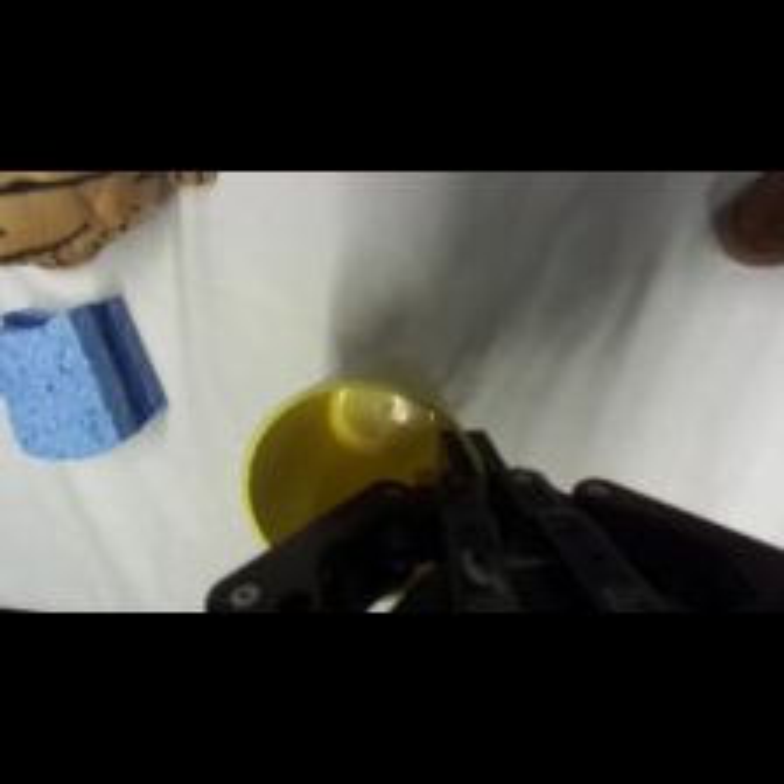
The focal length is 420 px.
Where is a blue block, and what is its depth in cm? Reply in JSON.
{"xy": [75, 376], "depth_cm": 20.7}
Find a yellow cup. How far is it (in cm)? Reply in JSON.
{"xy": [337, 460], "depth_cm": 19.8}
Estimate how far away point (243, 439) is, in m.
0.260
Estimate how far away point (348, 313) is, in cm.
22.6
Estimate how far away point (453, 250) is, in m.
0.210
